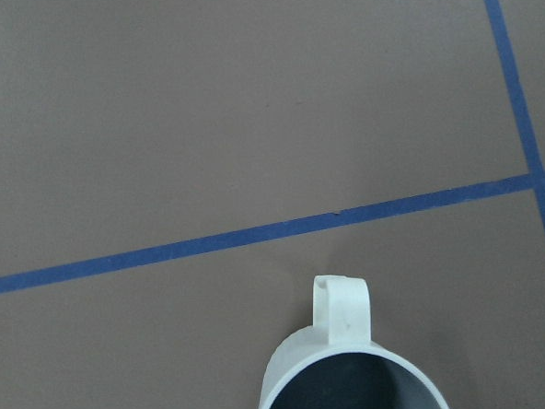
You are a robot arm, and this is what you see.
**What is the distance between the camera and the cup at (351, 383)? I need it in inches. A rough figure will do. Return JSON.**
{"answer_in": 10}

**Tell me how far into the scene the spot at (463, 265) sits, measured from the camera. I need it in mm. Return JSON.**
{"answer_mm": 269}

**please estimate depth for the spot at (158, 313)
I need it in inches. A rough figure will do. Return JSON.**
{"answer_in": 10}

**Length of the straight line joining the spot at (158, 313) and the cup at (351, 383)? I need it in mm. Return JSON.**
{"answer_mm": 124}

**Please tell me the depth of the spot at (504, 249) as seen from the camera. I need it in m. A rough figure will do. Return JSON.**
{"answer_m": 0.27}

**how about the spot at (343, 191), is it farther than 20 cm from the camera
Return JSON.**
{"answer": true}

